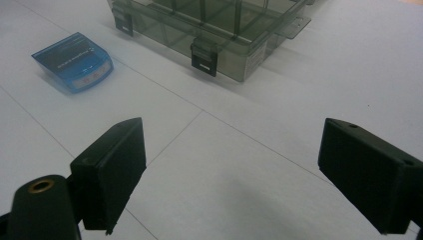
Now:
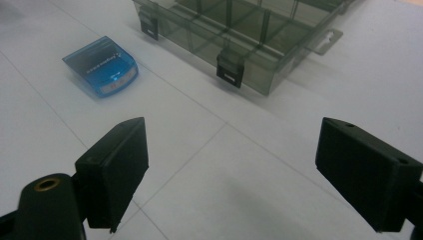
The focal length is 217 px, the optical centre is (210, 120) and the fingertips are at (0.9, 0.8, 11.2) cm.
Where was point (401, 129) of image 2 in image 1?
[371, 106]
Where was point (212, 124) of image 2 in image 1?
[189, 112]
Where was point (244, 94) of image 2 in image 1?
[220, 82]
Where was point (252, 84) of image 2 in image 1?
[227, 72]
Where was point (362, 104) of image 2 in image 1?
[335, 86]
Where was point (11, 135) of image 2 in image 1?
out of view
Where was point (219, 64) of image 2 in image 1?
[194, 53]
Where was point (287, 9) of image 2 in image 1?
[260, 4]
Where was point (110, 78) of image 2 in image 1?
[82, 72]
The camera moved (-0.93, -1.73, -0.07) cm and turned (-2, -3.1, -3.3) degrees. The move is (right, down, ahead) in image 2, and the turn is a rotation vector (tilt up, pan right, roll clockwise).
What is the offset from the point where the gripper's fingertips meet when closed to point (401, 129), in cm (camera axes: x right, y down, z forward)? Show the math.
Match in image 1: (371, 106)
Lens distortion: small
Corrected for the turn = (371, 106) rotated by (2, 3.1, 3.3) degrees = (391, 108)
Disparity in y = 108 - 129 = -21 px
Pixels from centre = 108 - 120 = -12 px
Depth = (focal length × move down - pixels from centre × move ahead) / disparity = (217 × (-1.73) - (-12) × (-0.07)) / (-21) = (-375.41 - 0.84) / (-21) = -376.25 / (-21) = 17.9 cm
Right of the camera ≈ 15.9 cm
Down from the camera ≈ 0.7 cm
Offset = (right, down, depth) - fingertips = (15.9, 0.7, 17.9) - (0.9, 0.8, 11.2) = (15.0, -0.1, 6.7) cm
Would the fingertips close on that exact spot? no
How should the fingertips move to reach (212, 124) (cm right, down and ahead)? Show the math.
Match in image 1: (189, 112)
Lens distortion: small
Corrected for the turn = (189, 112) rotated by (2, 3.1, 3.3) degrees = (201, 104)
Disparity in y = 104 - 124 = -20 px
Pixels from centre = 104 - 120 = -16 px
Depth = (focal length × move down - pixels from centre × move ahead) / disparity = (217 × (-1.73) - (-16) × (-0.07)) / (-20) = (-375.41 - 1.12) / (-20) = -376.53 / (-20) = 18.8 cm
Right of the camera = (x - centre x) × depth / focal length = (212 - 210) × 18.8 / 217 = 0.2 cm
Down from the camera = (y - centre y) × depth / focal length = (124 - 120) × 18.8 / 217 = 0.3 cm
Offset = (right, down, depth) - fingertips = (0.2, 0.3, 18.8) - (0.9, 0.8, 11.2) = (-0.7, -0.5, 7.6) cm
Would the fingertips close on that exact spot? no
